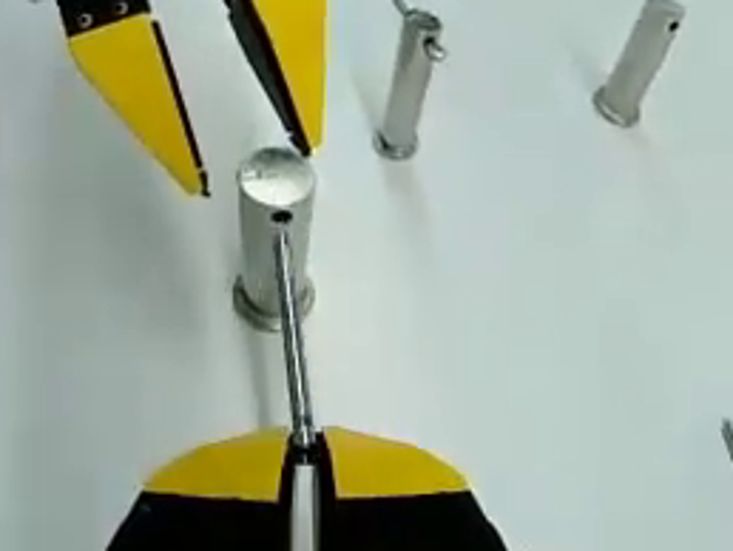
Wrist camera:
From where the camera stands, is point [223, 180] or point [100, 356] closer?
Point [100, 356]

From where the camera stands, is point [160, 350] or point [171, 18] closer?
Point [160, 350]

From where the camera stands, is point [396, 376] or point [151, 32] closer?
Point [151, 32]

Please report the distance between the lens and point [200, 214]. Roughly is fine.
About 213 mm

